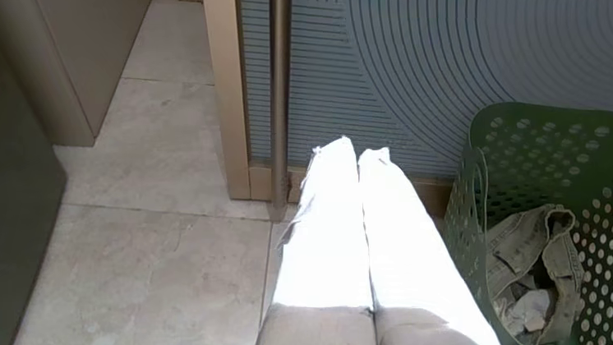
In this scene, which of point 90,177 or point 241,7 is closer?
point 241,7

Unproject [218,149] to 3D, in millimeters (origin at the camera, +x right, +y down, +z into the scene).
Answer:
(-190, -48, 1142)

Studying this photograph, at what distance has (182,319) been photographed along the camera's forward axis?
91.4 cm

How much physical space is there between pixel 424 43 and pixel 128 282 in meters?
0.650

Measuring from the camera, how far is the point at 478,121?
79.4cm

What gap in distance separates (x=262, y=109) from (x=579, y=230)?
0.573 m

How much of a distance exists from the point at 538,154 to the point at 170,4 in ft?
3.376

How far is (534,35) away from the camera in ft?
2.257

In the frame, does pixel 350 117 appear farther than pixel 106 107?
No

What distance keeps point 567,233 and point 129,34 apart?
1.036 meters

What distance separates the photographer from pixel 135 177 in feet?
3.591

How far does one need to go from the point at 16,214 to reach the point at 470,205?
27.92 inches

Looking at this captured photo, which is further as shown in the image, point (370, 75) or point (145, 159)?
point (145, 159)

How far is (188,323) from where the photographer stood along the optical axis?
35.83 inches

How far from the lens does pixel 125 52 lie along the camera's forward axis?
4.138 feet

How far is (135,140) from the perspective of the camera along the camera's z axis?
1.157m

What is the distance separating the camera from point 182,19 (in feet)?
4.623

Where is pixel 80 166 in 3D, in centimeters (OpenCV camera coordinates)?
(-47.4, -1.3, 111.0)

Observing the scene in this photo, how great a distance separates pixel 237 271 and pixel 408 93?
17.46 inches

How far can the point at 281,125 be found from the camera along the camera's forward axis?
766 mm

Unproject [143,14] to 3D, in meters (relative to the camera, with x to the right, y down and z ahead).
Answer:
(-0.418, -0.405, 1.371)
